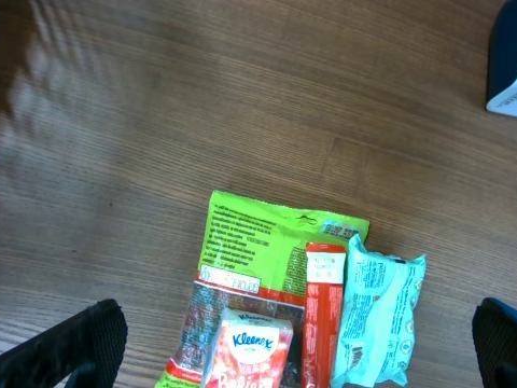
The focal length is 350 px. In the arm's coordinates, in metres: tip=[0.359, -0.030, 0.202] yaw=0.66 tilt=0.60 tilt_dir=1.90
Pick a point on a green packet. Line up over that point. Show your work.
Green packet: at (259, 232)
Spot straight below the gripper: (248, 261)
Error right in the picture ≈ 0.008 m
Error up in the picture ≈ 0.024 m
Picture right, in the arm's axes = (cos(yaw), sin(yaw)) = (cos(0.66), sin(0.66)) = (0.790, 0.613)
Picture up, in the arm's axes = (-sin(yaw), cos(yaw)) = (-0.613, 0.790)
Move = error right × picture right + error up × picture up = 0.008 × (0.790, 0.613) + 0.024 × (-0.613, 0.790) = (-0.008, 0.024) m
Goal = tip + move = (0.359, -0.030) + (-0.008, 0.024) = (0.351, -0.006) m
Length of the move = √((-0.008)² + 0.024²) = 0.025 m
Lined up to begin with (within 0.02 m)? 0.025 ≥ 0.02, so no
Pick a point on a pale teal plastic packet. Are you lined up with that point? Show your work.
Pale teal plastic packet: at (376, 345)
Spot straight below the gripper: (248, 261)
Error right in the picture ≈ 0.109 m
Error up in the picture ≈ -0.070 m
Picture right, in the arm's axes = (cos(yaw), sin(yaw)) = (cos(0.66), sin(0.66)) = (0.790, 0.613)
Picture up, in the arm's axes = (-sin(yaw), cos(yaw)) = (-0.613, 0.790)
Move = error right × picture right + error up × picture up = 0.109 × (0.790, 0.613) + (-0.070) × (-0.613, 0.790) = (0.129, 0.012) m
Goal = tip + move = (0.359, -0.030) + (0.129, 0.012) = (0.488, -0.018) m
Length of the move = √(0.129² + 0.012²) = 0.130 m
Lined up (within 0.02 m)? 0.130 ≥ 0.02, so no
